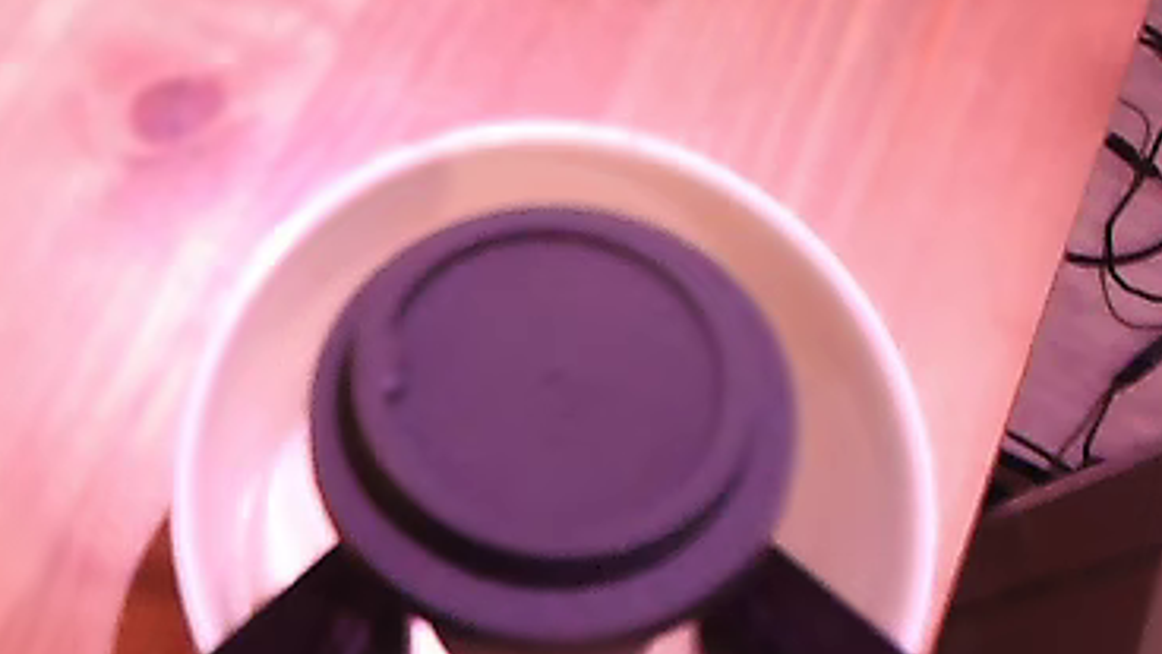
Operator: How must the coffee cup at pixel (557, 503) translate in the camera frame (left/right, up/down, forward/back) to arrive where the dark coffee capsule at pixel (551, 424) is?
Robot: 0.0cm to the left / 0.5cm up / 0.3cm forward
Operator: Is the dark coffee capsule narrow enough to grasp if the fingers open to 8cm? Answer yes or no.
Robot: yes
